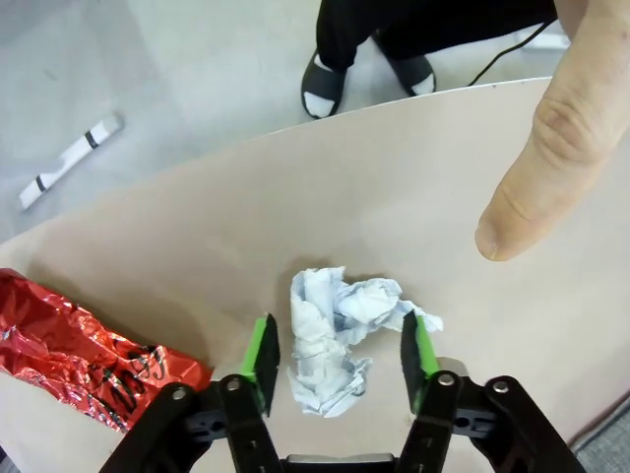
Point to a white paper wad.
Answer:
(340, 336)

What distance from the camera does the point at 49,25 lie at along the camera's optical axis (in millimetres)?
829

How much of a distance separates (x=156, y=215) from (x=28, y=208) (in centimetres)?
126.9

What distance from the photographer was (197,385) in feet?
0.469

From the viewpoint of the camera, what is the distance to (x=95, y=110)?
0.934 m

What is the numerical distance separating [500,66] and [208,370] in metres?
1.277

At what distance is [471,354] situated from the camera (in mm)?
182

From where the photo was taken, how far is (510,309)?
178mm

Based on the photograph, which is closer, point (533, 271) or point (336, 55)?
point (533, 271)

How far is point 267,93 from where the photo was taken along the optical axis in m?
0.982

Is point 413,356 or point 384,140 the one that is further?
point 384,140

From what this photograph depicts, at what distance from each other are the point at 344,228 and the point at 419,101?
0.068 metres

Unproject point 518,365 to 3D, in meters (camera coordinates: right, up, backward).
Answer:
(0.124, -0.075, -0.188)

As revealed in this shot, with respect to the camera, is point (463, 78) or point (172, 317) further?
point (463, 78)

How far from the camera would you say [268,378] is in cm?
12.2

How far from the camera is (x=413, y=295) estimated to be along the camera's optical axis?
170 millimetres

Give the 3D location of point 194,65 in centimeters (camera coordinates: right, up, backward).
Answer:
(-37.3, 53.4, -94.3)

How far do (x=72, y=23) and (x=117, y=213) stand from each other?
1.270m
